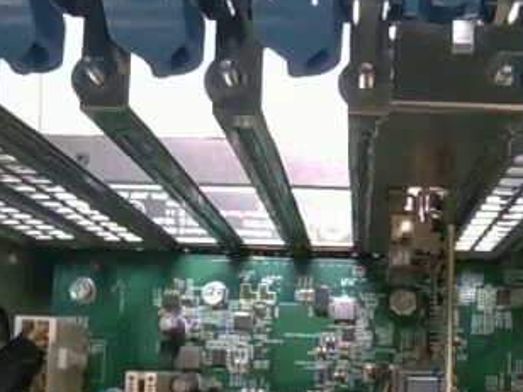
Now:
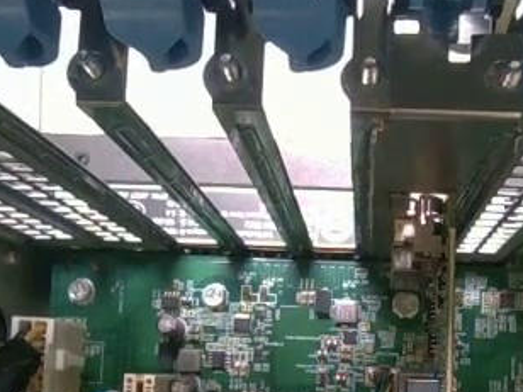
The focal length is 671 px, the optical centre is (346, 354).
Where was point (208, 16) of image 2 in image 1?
[208, 23]
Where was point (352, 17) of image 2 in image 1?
[348, 24]
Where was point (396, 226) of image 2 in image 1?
[394, 222]
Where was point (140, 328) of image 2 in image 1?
[141, 326]
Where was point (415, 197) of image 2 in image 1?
[413, 193]
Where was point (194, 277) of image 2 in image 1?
[194, 276]
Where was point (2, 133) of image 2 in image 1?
[7, 137]
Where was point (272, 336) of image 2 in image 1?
[271, 334]
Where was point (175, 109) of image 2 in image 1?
[177, 113]
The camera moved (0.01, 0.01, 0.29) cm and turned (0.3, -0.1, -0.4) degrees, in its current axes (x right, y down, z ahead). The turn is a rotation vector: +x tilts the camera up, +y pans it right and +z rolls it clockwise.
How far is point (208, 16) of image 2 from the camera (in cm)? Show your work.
Match in image 1: (208, 23)
Lens distortion: small
With the camera's turn undone = (208, 23) rotated by (-0.3, 0.1, 0.4) degrees = (212, 27)
Disparity in y = 27 − 16 = 11 px
Pixels from centre = 27 − 354 = -327 px
Depth = (focal length × move down − pixels from centre × move ahead) / disparity = (671 × 0.01 − (-327) × 0.29) / 11 = (6.71 − (-94.83)) / 11 = 101.54 / 11 = 9.2 cm
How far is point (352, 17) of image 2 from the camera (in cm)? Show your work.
Match in image 1: (348, 24)
Lens distortion: small
With the camera's turn undone = (348, 24) rotated by (-0.3, 0.1, 0.4) degrees = (351, 28)
Disparity in y = 28 − 17 = 11 px
Pixels from centre = 28 − 354 = -326 px
Depth = (focal length × move down − pixels from centre × move ahead) / disparity = (671 × 0.01 − (-326) × 0.29) / 11 = (6.71 − (-94.54)) / 11 = 101.25 / 11 = 9.2 cm
